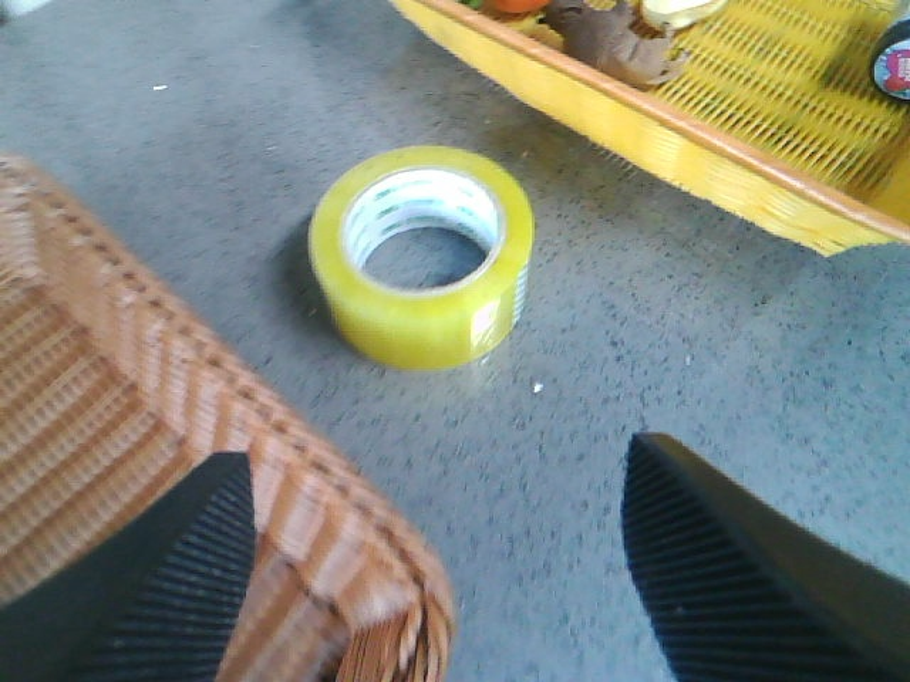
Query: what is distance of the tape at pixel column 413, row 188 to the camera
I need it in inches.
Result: about 13.9 in
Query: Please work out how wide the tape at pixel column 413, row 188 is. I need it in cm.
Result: about 9.9 cm
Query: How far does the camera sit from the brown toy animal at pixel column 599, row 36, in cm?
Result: about 39.8 cm
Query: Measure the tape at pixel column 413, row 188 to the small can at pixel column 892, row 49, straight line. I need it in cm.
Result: about 26.7 cm
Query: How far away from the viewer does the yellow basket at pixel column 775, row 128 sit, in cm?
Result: about 39.3 cm
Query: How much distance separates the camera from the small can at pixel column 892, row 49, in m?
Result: about 0.377 m
